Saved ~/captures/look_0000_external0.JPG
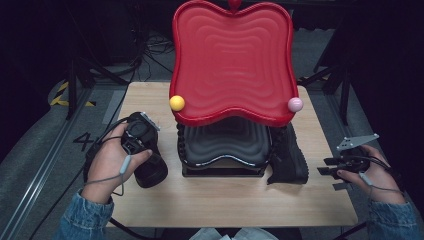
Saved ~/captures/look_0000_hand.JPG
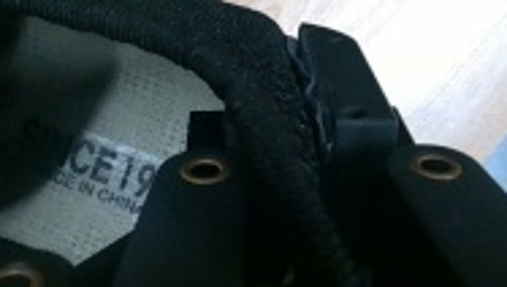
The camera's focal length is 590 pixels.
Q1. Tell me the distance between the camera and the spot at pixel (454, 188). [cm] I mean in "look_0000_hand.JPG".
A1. 7.6 centimeters

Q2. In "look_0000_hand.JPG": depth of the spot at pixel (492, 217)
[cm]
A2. 7.0 centimeters

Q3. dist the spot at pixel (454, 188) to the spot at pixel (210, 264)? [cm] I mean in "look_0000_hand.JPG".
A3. 3.3 centimeters

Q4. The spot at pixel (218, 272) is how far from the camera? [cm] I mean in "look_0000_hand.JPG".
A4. 6.3 centimeters

